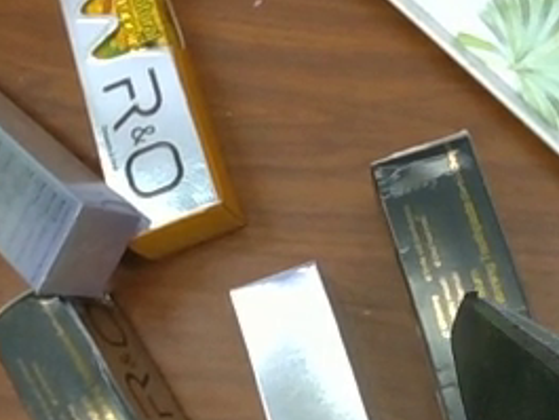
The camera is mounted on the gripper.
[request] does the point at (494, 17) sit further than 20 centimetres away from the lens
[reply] Yep
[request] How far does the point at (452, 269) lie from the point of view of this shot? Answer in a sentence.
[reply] It's about 31.9 centimetres away.
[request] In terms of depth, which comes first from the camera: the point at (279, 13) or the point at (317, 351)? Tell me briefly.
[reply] Going with the point at (317, 351).
